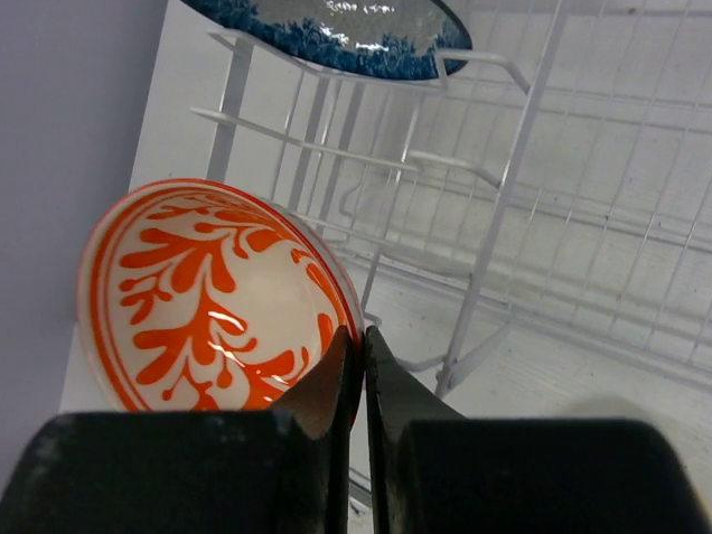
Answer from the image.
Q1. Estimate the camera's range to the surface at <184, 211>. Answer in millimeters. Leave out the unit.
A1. 167

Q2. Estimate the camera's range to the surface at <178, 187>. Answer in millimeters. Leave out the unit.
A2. 147

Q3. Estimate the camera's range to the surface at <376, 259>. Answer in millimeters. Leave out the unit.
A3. 459

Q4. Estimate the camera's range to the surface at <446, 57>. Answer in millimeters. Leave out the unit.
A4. 151

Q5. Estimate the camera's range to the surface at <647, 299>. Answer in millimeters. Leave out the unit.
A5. 346

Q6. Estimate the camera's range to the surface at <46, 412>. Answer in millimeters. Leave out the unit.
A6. 702

